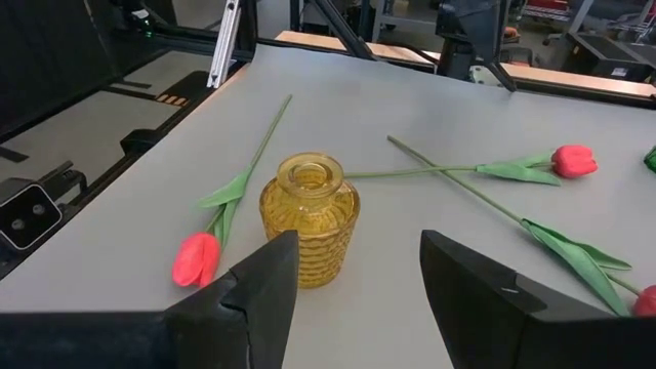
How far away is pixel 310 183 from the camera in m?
0.224

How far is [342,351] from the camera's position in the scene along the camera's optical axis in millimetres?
234

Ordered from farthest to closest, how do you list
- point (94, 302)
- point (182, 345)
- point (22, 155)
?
point (22, 155)
point (94, 302)
point (182, 345)

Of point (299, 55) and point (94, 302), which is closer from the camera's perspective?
point (94, 302)

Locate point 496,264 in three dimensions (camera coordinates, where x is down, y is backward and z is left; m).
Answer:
(0.019, -0.079, -0.040)

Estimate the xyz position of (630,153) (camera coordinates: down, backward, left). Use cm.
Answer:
(-4.4, -44.1, -40.5)

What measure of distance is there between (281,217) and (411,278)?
0.131m

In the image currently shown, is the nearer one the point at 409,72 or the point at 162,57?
the point at 409,72

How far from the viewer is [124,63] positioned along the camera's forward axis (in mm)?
2304

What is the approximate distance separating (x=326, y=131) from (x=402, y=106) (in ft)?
0.449

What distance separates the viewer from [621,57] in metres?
1.704

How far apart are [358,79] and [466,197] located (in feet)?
0.951

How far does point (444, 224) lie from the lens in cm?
32.8

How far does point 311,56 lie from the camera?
601 millimetres

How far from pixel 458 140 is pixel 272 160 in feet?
0.805

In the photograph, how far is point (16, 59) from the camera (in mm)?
1652

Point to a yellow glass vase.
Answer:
(306,214)

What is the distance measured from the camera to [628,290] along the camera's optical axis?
284 mm
